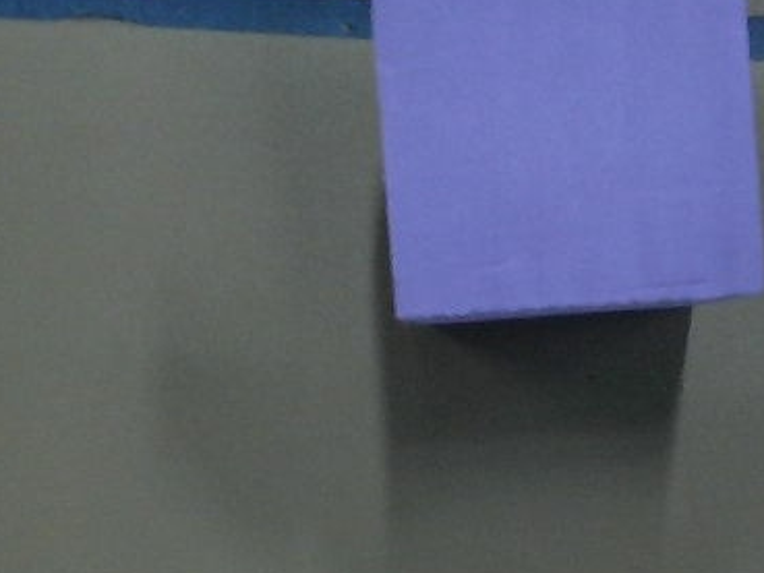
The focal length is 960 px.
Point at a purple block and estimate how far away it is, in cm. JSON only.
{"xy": [564, 79], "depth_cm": 15.4}
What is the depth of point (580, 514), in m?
0.213
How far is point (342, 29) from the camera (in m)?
0.215
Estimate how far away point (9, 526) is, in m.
0.215
